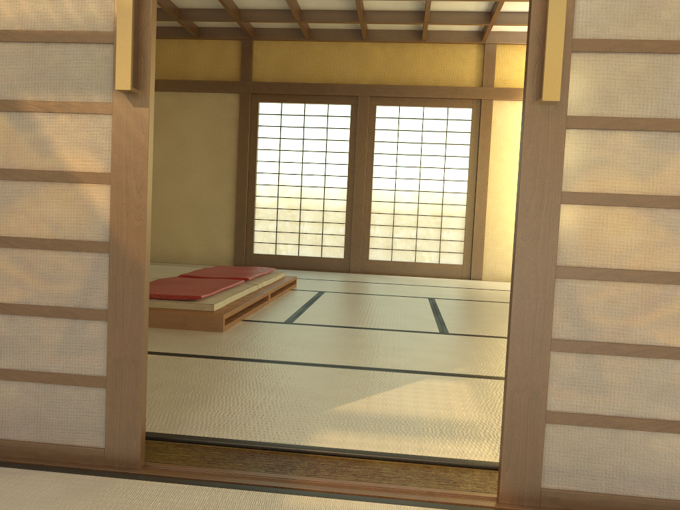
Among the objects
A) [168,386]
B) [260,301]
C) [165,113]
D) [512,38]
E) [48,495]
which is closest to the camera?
[48,495]

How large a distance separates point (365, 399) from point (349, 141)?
18.2 ft

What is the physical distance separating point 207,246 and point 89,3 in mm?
6322

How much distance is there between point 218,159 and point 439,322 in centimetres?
455

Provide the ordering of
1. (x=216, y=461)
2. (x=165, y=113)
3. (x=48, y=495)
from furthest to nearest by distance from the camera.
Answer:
(x=165, y=113) > (x=216, y=461) > (x=48, y=495)

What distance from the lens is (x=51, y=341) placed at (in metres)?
1.58

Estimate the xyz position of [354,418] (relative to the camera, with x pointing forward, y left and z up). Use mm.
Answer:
(2045, -52, -568)

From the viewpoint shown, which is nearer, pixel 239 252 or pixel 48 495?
pixel 48 495

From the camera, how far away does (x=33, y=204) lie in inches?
61.7

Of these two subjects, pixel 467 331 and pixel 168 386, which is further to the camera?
pixel 467 331

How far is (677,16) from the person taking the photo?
137 cm

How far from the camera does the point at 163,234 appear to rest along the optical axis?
25.5 ft

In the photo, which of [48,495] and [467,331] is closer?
[48,495]

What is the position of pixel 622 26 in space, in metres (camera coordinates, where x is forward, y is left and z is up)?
(1.39, -0.67, 0.54)

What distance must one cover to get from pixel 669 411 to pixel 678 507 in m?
0.23

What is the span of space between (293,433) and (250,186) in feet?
19.7

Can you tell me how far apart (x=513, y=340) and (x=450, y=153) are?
615 centimetres

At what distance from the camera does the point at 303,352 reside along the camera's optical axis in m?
3.00

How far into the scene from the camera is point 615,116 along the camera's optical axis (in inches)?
55.1

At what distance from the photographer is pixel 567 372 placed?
1.45 meters

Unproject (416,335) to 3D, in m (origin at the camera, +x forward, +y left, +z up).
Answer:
(3.60, -0.47, -0.49)

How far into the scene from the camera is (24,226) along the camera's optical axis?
157cm

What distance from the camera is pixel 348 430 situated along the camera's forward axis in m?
1.93
